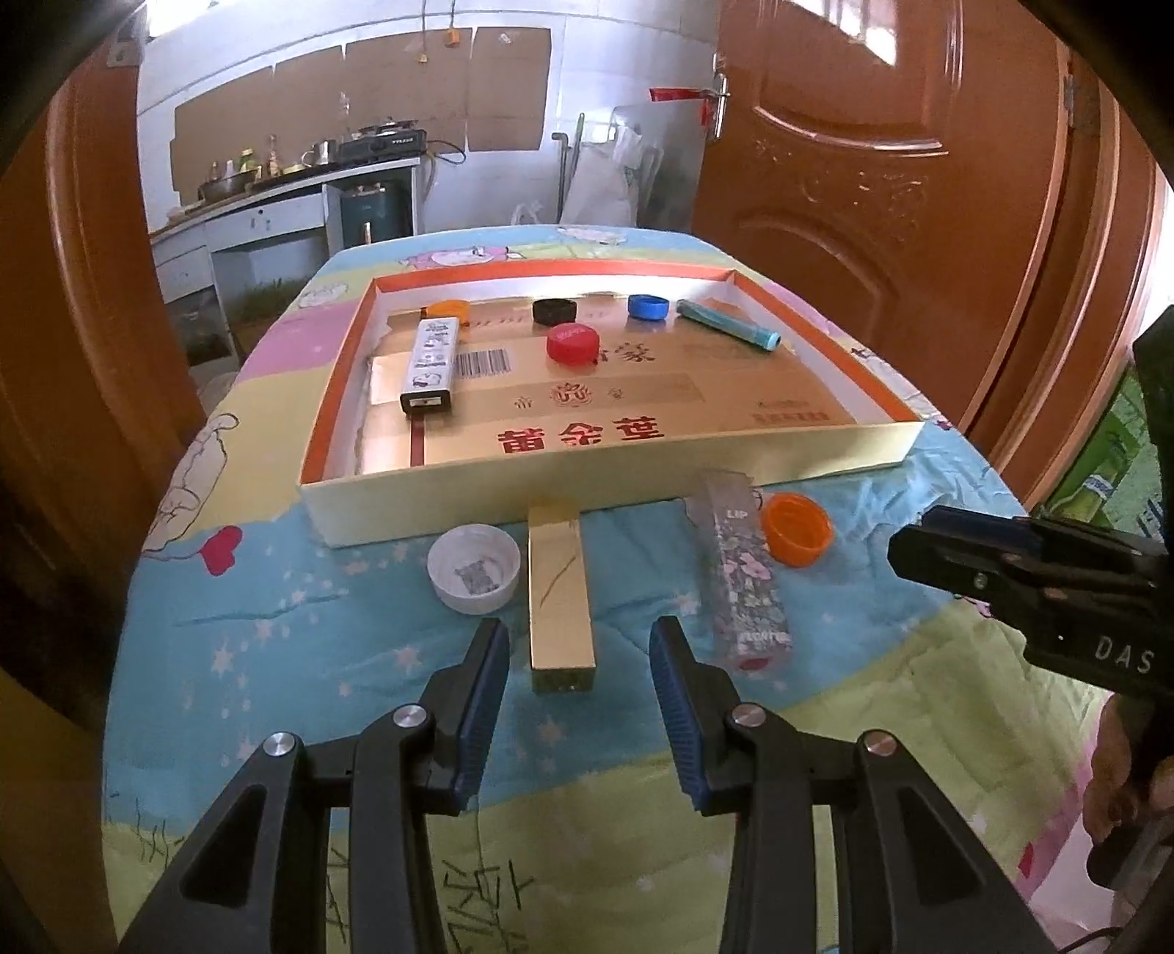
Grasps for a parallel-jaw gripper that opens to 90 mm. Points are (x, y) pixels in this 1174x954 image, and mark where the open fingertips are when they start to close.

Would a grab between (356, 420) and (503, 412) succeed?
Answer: No

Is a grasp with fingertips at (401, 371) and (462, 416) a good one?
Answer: No

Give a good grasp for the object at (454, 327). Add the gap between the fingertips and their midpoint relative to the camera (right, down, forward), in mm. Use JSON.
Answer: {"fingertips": [[394, 371], [476, 365]], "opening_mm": 46, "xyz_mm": [-80, -78, 226]}

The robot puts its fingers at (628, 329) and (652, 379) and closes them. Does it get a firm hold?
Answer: No

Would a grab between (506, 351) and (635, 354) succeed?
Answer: Yes

